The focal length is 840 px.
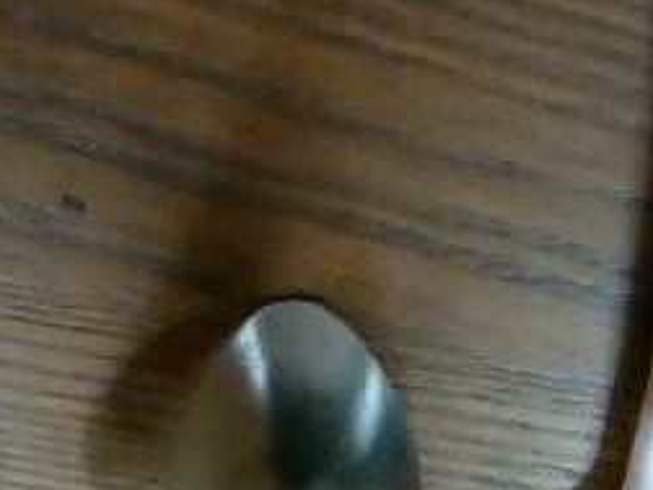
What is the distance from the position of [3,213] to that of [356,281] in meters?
0.04

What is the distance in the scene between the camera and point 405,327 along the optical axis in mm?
93

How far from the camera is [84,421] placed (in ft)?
0.31

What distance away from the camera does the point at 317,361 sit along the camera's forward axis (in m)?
0.09

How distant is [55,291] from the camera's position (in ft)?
0.29

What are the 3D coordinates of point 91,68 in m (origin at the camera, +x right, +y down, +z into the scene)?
(-0.023, -0.017, 0.081)

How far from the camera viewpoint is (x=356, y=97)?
0.274 feet

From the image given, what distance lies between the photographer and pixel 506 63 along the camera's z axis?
83mm

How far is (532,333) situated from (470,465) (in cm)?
1.8

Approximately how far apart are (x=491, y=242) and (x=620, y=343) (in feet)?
0.06

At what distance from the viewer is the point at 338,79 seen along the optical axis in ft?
0.27

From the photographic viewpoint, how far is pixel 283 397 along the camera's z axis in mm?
88

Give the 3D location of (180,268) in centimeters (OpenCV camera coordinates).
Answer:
(-1.6, 0.3, 8.9)

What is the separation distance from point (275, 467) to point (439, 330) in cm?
2.3

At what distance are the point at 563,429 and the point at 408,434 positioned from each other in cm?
1.8

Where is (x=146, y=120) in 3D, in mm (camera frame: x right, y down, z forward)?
(-18, -12, 83)

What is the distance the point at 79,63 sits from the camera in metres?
0.08

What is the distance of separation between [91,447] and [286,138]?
4.3 cm
